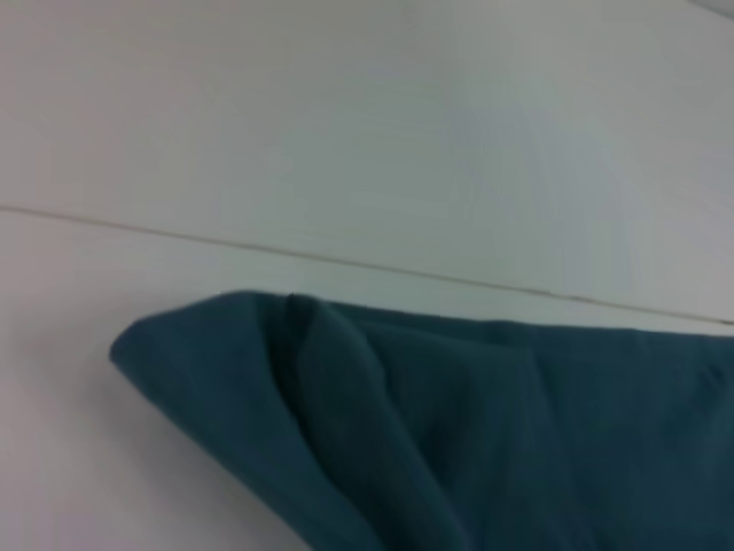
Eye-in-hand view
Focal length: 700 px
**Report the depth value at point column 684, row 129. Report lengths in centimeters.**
59.3 cm

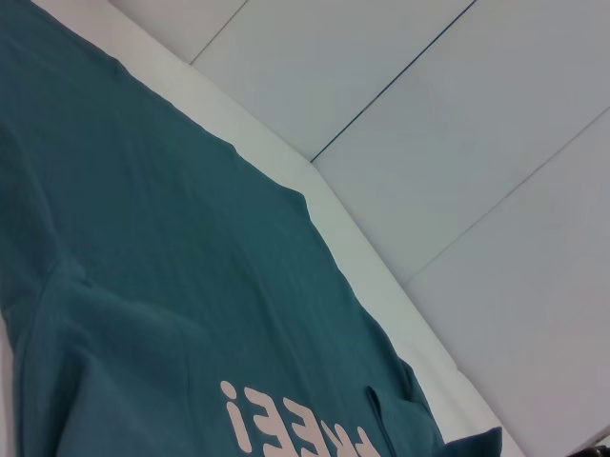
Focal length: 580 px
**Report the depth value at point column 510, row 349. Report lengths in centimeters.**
93.9 cm

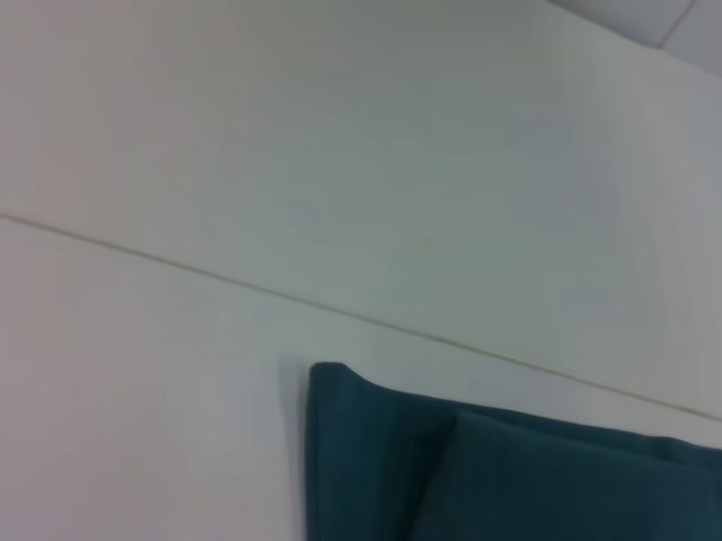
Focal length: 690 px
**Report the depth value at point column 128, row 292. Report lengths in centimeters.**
27.3 cm

